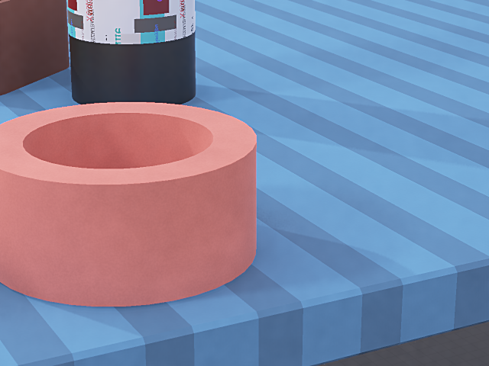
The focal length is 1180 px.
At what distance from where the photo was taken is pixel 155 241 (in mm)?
429

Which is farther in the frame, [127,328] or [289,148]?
[289,148]

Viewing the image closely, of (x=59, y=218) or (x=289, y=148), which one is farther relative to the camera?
(x=289, y=148)

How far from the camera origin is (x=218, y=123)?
0.49 meters

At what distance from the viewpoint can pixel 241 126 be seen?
0.49m

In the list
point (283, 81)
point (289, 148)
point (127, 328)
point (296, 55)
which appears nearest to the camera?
point (127, 328)

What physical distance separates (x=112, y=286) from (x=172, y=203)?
1.51 inches

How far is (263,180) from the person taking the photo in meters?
0.57

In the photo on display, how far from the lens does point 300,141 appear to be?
2.072 ft

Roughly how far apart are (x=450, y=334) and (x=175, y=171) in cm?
160.2

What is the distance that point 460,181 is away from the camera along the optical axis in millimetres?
571

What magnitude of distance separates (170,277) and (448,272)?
0.11 m

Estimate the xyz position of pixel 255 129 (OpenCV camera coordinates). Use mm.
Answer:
(6, -30, 653)

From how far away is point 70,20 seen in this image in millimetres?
691

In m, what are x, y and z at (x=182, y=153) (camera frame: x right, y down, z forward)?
(-0.027, -0.013, 0.504)

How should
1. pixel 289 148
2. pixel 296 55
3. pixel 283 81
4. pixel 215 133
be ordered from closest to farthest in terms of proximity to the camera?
1. pixel 215 133
2. pixel 289 148
3. pixel 283 81
4. pixel 296 55

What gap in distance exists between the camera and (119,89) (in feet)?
2.24

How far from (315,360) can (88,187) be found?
0.11 m

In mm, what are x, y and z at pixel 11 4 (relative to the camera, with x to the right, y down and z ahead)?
(-142, -109, 716)

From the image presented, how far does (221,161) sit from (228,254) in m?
0.04

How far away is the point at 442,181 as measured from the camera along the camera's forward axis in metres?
0.57

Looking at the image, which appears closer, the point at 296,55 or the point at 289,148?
the point at 289,148

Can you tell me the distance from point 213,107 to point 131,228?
10.89 inches
